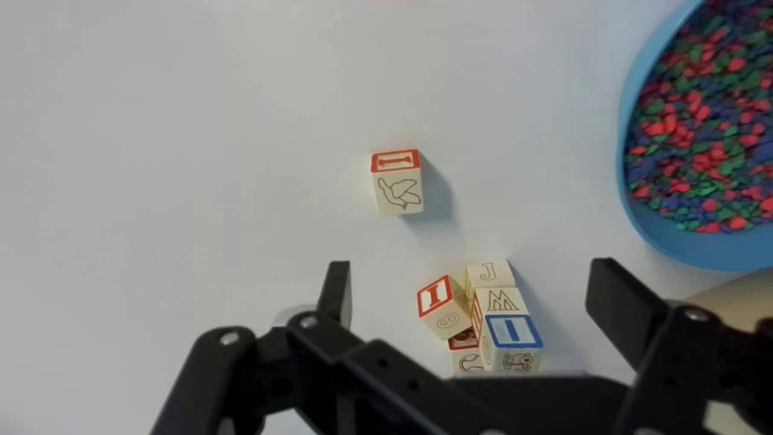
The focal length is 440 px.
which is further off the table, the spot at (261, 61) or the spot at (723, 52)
spot at (723, 52)
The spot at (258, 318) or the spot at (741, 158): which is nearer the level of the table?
spot at (258, 318)
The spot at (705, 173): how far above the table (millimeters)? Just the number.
37
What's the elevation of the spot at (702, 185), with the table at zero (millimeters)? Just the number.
39
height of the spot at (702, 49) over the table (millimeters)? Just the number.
47
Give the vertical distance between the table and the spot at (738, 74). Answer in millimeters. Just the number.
36
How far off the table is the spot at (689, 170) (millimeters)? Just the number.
37
